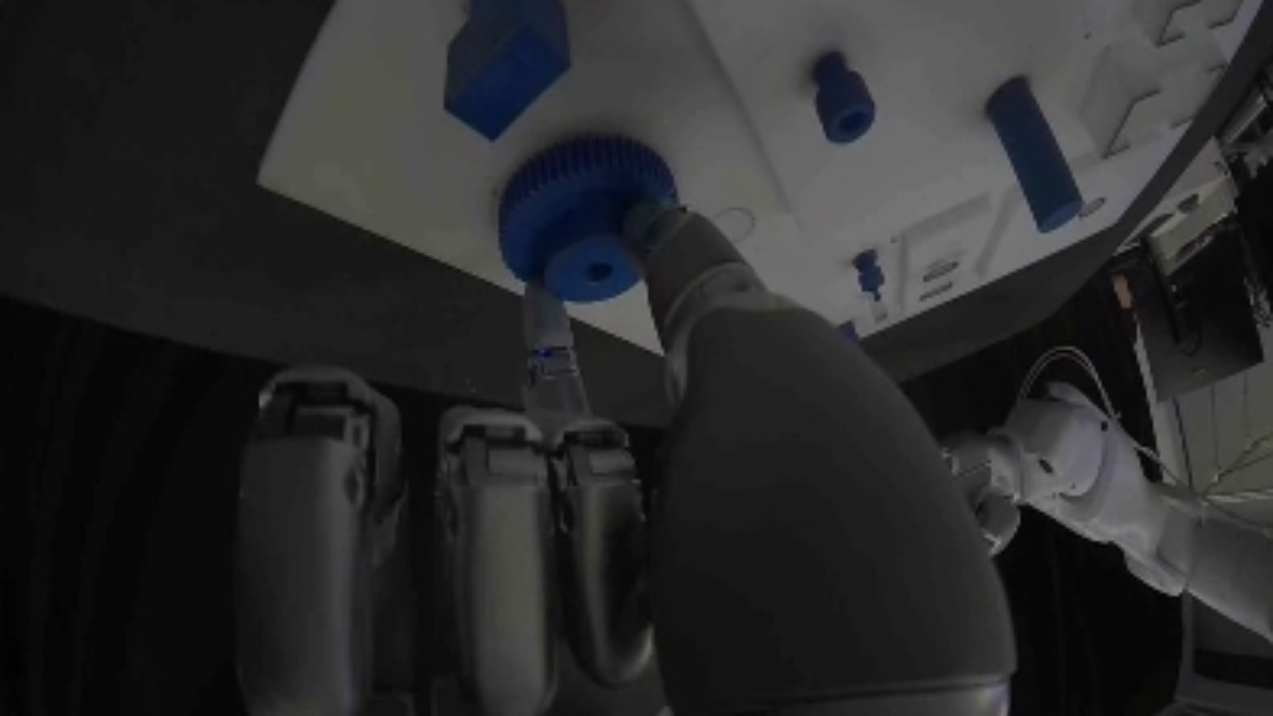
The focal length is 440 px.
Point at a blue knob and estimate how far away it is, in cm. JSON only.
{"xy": [843, 108], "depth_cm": 8.5}
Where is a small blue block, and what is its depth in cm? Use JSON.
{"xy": [510, 46], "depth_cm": 6.1}
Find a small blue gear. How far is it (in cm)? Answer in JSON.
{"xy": [565, 215], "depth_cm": 12.4}
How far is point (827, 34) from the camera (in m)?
0.084
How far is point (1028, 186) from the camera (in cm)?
9.7
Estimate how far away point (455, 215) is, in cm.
13.1
